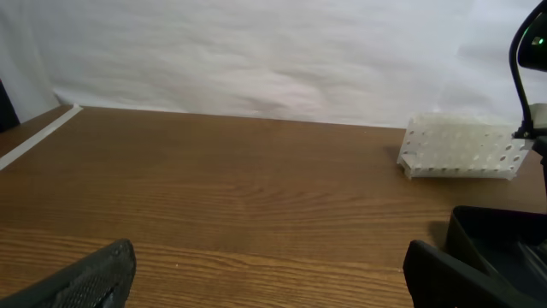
Sideways adjustment for the white perforated rack at (462, 149) in metres? Return JSON. Positive means right.
=> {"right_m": 0.280}
Report the distance the white perforated rack at (462, 149) lies ahead of the fingertips along the gripper's heading. Report lengths in metres. Return JSON.
=> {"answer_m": 0.332}
